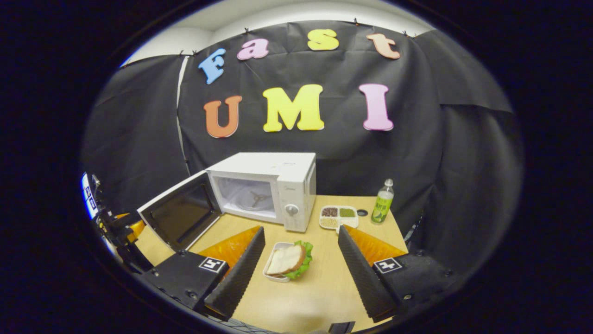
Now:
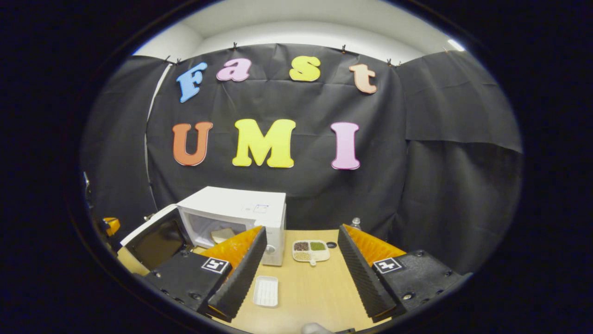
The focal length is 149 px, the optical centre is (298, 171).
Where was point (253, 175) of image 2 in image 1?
[285, 139]
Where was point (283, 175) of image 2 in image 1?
[315, 138]
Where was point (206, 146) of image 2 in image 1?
[237, 117]
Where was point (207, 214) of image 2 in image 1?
[234, 174]
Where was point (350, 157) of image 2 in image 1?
[382, 118]
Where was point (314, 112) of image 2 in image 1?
[340, 76]
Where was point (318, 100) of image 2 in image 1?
[342, 65]
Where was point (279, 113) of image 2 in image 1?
[305, 80]
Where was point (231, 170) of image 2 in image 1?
[263, 136]
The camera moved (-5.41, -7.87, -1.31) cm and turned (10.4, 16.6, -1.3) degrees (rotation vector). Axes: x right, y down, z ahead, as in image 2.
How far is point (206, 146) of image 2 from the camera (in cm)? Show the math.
Match in image 1: (237, 117)
Lens distortion: too large to triangulate
Depth ≈ 74.4 cm
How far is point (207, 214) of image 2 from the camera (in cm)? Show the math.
Match in image 1: (234, 174)
Lens distortion: too large to triangulate
Depth ≈ 40.7 cm
